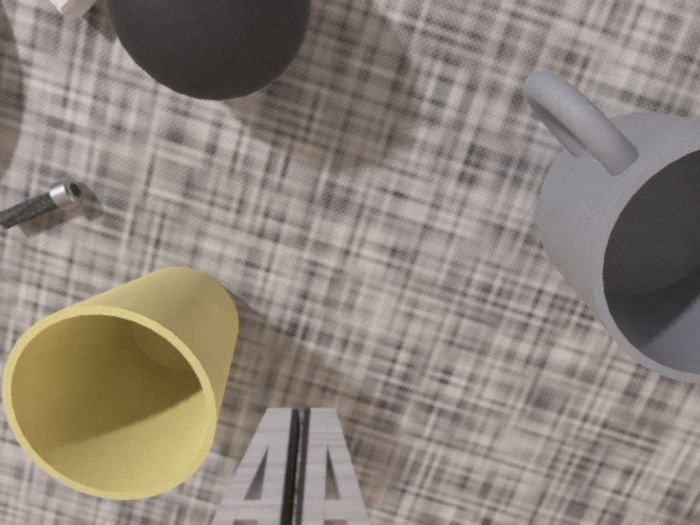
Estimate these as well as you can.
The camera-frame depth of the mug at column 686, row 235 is 26 centimeters.
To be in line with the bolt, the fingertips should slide 12 centimeters left.
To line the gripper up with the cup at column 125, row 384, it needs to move 9 centimeters left.
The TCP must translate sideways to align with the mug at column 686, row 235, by 14 centimeters right.
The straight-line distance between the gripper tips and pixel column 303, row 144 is 16 centimeters.
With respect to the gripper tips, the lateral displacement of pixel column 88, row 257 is 11 centimeters left.
